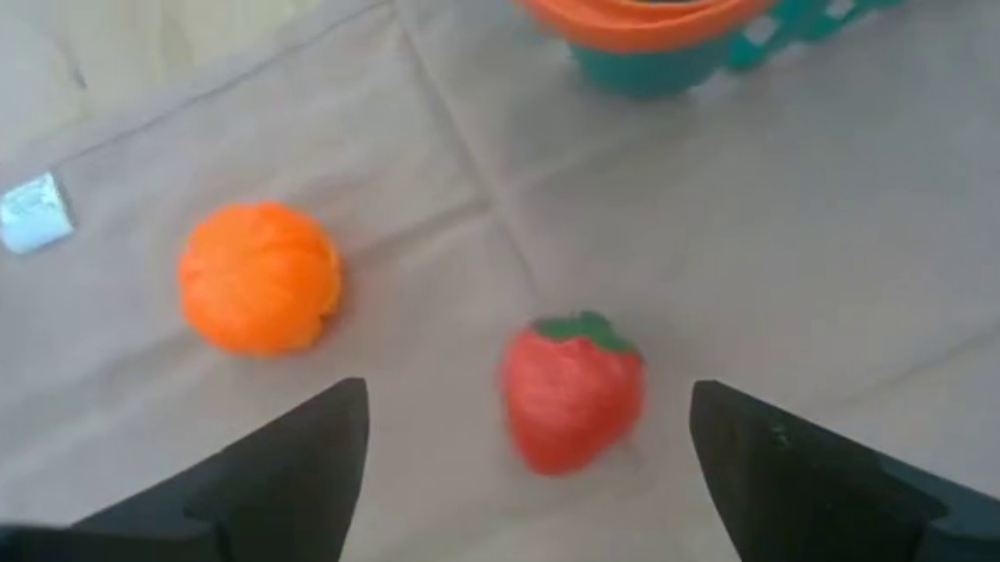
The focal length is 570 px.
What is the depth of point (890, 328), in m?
0.186
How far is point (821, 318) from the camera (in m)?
0.189
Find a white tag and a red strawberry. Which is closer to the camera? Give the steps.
White tag: pixel (32, 212), depth ≈ 22.9 cm
Red strawberry: pixel (573, 391), depth ≈ 15.6 cm
Depths: 15.6 < 22.9
Closer: red strawberry
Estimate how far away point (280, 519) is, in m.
0.067
